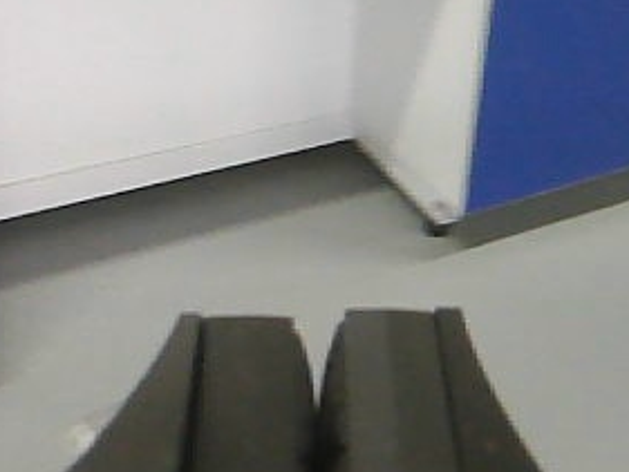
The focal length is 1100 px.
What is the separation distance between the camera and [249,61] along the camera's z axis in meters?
1.741

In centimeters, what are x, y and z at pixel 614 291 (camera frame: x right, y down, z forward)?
(42.9, 7.9, 161.3)

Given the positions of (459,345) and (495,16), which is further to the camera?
(495,16)

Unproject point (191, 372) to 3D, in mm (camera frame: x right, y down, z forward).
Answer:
(-11, 12, 104)

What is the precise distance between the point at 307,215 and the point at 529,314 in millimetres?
398

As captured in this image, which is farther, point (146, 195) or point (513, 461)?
point (146, 195)

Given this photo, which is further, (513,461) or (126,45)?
(126,45)

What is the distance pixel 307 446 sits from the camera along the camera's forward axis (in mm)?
97

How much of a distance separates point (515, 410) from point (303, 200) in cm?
55.9

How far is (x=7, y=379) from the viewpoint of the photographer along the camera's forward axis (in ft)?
4.736

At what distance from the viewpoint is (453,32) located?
1.541 metres

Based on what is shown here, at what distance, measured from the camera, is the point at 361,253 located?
1.685 metres

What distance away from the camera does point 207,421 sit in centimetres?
9.7

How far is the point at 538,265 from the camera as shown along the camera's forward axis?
1660mm

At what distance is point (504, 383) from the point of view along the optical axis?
1.443 metres

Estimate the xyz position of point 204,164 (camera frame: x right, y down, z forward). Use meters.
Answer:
(-0.179, -0.116, 1.812)

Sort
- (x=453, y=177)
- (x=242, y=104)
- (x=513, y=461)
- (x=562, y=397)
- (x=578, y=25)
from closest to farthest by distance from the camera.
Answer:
(x=513, y=461) < (x=562, y=397) < (x=578, y=25) < (x=453, y=177) < (x=242, y=104)

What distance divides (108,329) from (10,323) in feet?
0.440

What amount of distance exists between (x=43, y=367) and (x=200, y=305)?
0.763ft

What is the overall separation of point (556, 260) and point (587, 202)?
18.5 centimetres

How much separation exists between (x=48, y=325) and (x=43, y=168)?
267 mm

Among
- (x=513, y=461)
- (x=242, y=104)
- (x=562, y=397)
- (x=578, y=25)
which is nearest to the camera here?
(x=513, y=461)

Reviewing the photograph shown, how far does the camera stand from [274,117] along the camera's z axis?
182.6 cm
